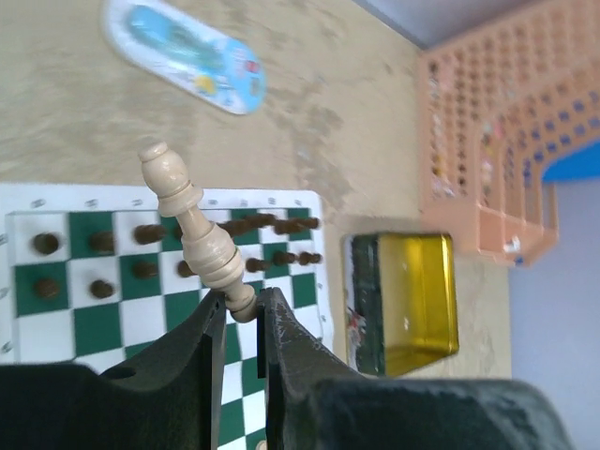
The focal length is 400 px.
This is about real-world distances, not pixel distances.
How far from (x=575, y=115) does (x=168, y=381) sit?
80.3 cm

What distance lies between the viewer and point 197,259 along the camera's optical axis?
0.123m

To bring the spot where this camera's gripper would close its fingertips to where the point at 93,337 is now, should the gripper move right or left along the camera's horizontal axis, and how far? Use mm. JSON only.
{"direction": "left", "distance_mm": 141}

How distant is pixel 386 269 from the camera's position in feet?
1.828

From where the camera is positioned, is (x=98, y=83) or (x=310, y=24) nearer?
(x=98, y=83)

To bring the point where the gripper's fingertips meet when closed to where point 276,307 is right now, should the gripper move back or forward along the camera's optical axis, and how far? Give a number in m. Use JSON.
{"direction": "back", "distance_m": 0.029}

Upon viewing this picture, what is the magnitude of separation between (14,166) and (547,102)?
74.2 cm

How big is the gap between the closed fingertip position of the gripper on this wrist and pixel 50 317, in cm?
21.5

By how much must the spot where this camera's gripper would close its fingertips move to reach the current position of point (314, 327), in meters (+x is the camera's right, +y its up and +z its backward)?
(0.034, -0.090, -0.312)

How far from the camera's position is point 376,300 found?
46.4 cm

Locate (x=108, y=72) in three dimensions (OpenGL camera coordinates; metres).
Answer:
(-0.160, 0.127, -0.326)

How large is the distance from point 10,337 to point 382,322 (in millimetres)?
354

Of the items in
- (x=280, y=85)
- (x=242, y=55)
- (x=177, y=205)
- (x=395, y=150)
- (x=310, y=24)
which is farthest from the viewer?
(x=395, y=150)

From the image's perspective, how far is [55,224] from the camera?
0.287 m

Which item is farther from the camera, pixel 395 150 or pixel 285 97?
pixel 395 150

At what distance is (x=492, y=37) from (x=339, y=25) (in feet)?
0.726

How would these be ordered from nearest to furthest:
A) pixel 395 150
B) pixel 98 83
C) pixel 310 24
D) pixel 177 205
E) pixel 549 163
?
pixel 177 205, pixel 98 83, pixel 310 24, pixel 395 150, pixel 549 163

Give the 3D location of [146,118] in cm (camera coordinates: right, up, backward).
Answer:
(-13.5, 9.3, -34.5)

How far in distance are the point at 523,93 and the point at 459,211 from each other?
190 millimetres

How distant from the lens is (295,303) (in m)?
0.443

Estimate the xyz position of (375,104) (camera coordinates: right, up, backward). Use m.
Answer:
(0.106, 0.170, -0.580)

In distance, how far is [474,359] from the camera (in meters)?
0.713

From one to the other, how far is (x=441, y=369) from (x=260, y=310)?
587 mm

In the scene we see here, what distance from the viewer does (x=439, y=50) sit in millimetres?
643

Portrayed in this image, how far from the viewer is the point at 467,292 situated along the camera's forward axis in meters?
0.715

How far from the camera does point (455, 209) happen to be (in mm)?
587

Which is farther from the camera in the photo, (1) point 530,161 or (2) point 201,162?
(1) point 530,161
